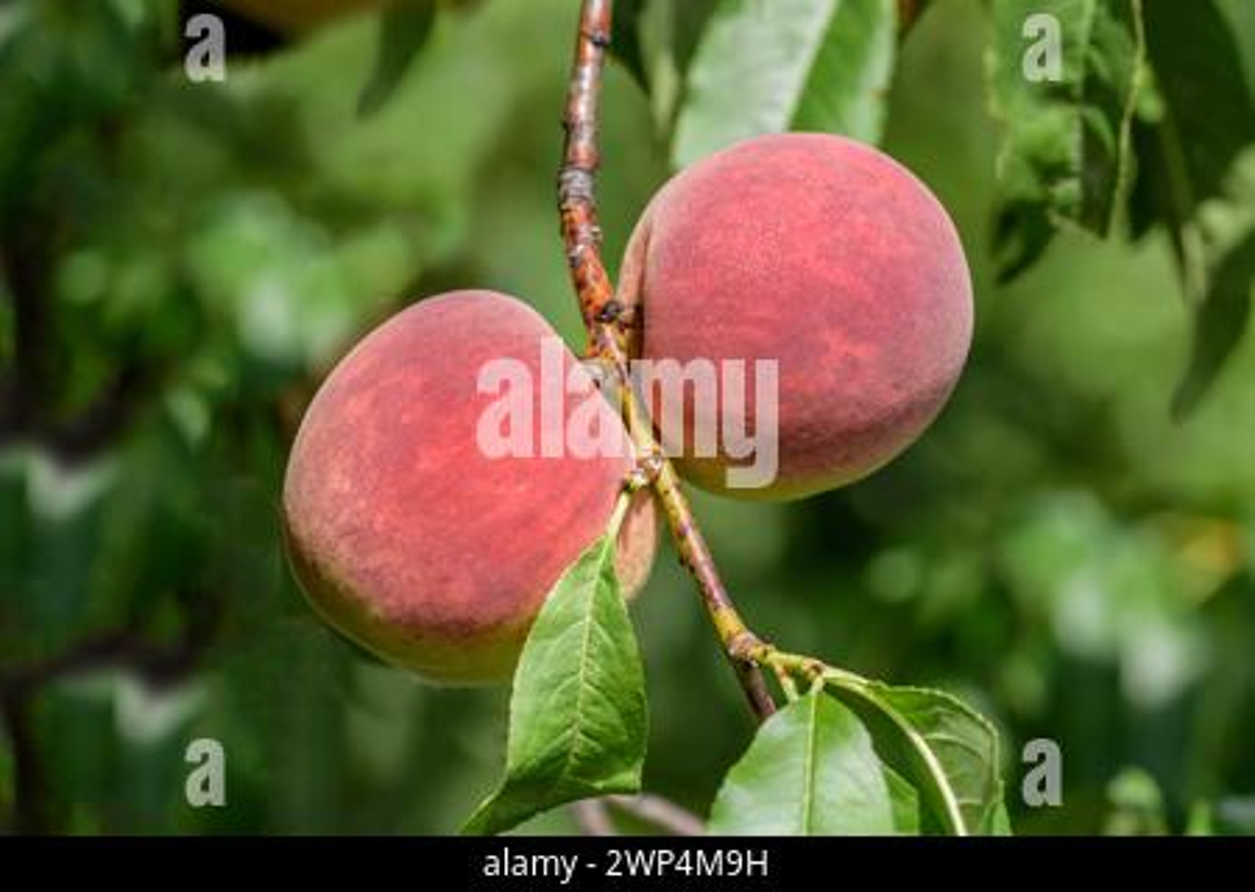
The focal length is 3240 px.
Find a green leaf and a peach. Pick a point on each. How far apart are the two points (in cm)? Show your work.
Green leaf: at (573, 701), depth ~ 57.1 cm
Peach: at (447, 494), depth ~ 58.0 cm
Difference across the image ~ 4.3 cm
Depth difference = 58.0 - 57.1 = 0.9 cm
Distance = sqrt(difference across the image**2 + depth difference**2) = sqrt(4.3**2 + 0.9**2) = 4.4 cm
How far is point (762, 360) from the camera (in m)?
0.590
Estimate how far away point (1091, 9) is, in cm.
64.9
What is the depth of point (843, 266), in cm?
59.3
